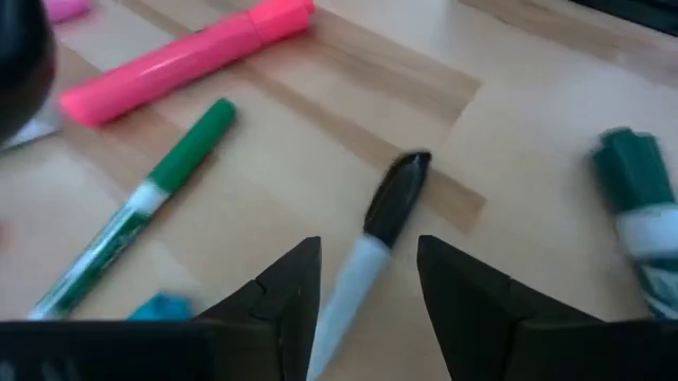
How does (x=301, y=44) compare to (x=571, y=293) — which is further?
(x=301, y=44)

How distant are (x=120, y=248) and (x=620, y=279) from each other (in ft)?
0.585

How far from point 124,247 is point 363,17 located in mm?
145

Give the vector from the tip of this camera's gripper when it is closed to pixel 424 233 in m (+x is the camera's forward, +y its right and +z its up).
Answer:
(0.013, 0.020, 0.005)

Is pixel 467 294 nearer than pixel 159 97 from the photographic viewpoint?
Yes

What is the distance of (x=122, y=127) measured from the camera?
0.161 meters

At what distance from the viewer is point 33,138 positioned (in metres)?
0.162

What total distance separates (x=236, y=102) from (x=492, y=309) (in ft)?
0.441

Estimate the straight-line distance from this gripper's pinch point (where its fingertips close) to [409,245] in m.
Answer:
0.019

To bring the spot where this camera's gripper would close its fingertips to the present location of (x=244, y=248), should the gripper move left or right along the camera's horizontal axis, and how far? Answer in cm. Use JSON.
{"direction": "left", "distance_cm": 4.7}

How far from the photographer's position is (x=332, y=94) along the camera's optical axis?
14.9 centimetres

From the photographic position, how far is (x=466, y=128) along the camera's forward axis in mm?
133

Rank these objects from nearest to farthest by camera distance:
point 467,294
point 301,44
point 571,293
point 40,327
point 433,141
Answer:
point 40,327, point 467,294, point 571,293, point 433,141, point 301,44

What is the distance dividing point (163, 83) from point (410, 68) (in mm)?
109

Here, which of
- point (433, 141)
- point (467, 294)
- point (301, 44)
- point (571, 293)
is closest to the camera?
point (467, 294)

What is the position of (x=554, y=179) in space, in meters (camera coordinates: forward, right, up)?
(0.121, 0.076, 0.005)

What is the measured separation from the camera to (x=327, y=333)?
11.6cm

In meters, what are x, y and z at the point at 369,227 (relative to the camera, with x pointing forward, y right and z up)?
(0.123, 0.010, -0.012)

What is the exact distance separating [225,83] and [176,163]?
0.047m

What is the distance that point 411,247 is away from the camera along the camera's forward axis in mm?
122

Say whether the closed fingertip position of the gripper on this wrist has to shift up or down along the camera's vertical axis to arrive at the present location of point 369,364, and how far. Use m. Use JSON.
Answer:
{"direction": "down", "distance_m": 0.037}

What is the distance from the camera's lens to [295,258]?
8.7 centimetres

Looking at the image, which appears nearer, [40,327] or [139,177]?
[40,327]

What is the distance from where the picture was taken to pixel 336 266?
124mm

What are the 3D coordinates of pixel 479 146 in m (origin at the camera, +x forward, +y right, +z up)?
(0.130, 0.052, 0.018)

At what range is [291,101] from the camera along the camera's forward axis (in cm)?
15.1

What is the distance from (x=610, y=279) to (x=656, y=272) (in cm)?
1.1
